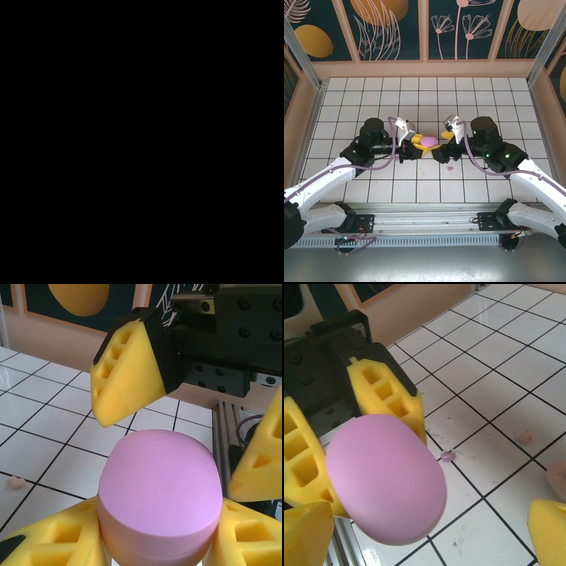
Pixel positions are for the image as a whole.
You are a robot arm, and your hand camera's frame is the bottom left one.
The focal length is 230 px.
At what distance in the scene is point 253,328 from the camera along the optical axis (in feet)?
0.379

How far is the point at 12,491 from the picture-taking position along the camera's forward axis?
1.190 ft

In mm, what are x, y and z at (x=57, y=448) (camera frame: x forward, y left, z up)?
(445, 158, -45)

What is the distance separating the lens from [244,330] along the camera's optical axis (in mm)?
122

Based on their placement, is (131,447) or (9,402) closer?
(131,447)

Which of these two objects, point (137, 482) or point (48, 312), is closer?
point (137, 482)

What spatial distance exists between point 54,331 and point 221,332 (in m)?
0.698

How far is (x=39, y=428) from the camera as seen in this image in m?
0.479

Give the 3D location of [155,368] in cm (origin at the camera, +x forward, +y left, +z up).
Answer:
(15.5, -1.0, 3.8)

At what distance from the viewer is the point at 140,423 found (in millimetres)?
554

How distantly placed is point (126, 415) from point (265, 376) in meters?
0.089

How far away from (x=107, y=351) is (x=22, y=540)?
0.110 metres

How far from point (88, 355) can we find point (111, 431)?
1.089 feet

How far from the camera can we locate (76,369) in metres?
0.766

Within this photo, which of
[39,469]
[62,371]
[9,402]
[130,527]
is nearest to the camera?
[130,527]

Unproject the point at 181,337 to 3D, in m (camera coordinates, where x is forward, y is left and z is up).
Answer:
(0.157, -0.028, 0.059)

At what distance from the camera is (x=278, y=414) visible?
7.9 cm

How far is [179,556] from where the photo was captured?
60 millimetres

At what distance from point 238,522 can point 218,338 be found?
0.358 feet

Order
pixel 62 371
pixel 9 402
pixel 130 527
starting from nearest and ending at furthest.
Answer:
pixel 130 527 → pixel 9 402 → pixel 62 371

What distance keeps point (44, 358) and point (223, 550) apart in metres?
0.826

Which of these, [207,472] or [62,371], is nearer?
[207,472]

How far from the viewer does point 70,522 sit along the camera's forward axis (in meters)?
0.070
